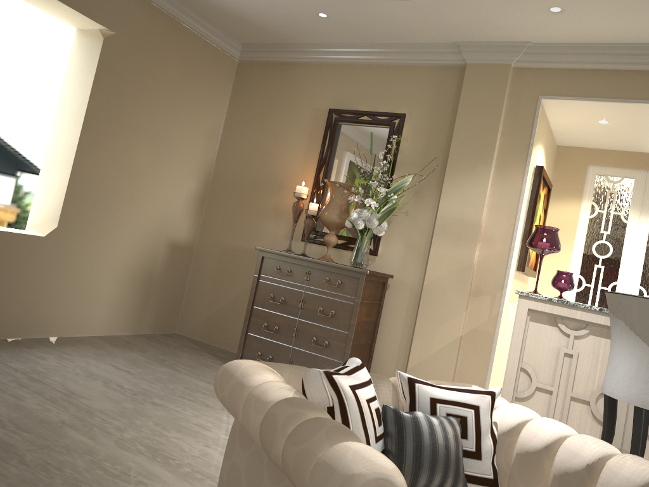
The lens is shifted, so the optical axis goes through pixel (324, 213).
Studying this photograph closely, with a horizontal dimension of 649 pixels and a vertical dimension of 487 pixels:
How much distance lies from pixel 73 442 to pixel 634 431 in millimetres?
2063

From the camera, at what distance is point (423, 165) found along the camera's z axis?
3.74 meters

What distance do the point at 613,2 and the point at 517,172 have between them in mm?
1062

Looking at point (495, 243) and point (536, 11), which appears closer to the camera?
point (536, 11)

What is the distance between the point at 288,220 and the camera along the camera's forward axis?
4.15m

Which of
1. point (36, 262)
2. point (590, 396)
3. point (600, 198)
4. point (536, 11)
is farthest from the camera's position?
point (600, 198)

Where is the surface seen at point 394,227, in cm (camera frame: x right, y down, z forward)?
(47, 9, 377)

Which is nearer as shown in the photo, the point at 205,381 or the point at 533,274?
the point at 205,381

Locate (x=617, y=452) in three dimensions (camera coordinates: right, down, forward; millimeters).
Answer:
(663, 540, 1269)

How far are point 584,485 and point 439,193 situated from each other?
100 inches

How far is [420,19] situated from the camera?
11.3ft

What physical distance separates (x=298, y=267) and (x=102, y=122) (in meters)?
1.55

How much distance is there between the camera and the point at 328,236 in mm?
3706

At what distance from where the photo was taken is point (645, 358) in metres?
2.11

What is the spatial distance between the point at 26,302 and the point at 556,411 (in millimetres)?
2978

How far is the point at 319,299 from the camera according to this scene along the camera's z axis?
344cm

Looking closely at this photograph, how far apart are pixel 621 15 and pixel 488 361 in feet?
6.70

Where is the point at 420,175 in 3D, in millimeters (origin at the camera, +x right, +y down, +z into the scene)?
(640, -250, 3742)

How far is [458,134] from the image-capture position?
3610mm

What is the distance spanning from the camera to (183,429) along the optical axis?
237 cm

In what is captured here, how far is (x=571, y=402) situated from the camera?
2756 millimetres

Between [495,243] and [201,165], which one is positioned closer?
[495,243]

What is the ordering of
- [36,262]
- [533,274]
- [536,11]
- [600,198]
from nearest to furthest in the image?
[536,11]
[36,262]
[533,274]
[600,198]
